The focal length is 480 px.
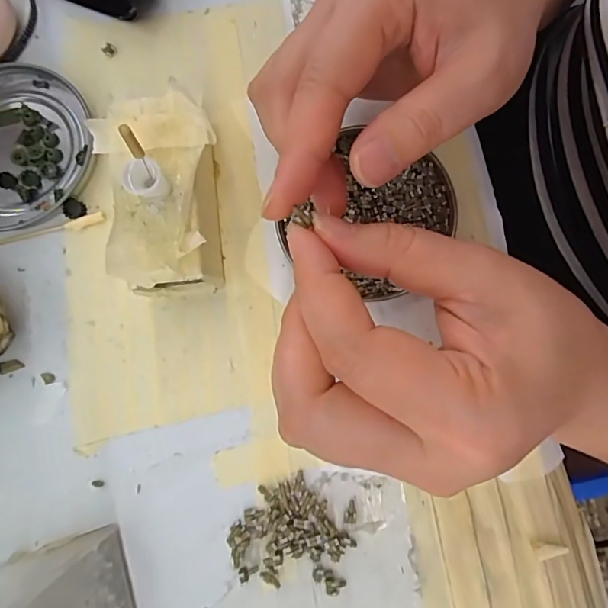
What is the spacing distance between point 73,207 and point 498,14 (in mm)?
199

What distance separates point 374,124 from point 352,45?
0.03 meters

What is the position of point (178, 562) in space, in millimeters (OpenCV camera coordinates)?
(-50, 103, 227)

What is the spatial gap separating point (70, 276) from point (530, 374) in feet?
0.66

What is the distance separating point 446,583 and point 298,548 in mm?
62

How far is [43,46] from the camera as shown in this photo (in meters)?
0.24

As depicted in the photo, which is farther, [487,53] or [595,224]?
[595,224]

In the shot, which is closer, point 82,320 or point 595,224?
point 82,320

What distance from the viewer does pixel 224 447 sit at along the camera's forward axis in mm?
225

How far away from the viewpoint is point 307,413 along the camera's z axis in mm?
136

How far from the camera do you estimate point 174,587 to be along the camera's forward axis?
227 mm

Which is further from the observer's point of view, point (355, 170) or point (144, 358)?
point (144, 358)

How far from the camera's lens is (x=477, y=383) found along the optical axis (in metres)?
0.13

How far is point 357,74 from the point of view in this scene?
0.14 meters

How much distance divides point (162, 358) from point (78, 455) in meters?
0.05

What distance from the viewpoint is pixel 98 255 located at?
232 mm

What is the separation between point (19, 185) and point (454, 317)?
207 mm

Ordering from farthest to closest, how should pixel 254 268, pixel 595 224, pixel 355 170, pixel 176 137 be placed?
pixel 595 224
pixel 254 268
pixel 176 137
pixel 355 170

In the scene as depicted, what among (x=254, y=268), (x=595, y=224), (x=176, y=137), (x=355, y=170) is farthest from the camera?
(x=595, y=224)

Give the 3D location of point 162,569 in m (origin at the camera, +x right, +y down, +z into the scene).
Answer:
(-0.056, 0.105, 0.228)

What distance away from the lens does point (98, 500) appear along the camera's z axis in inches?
9.03

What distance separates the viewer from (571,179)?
0.27 metres

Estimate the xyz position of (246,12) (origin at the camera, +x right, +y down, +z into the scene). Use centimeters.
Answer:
(-2.9, -14.9, 22.8)
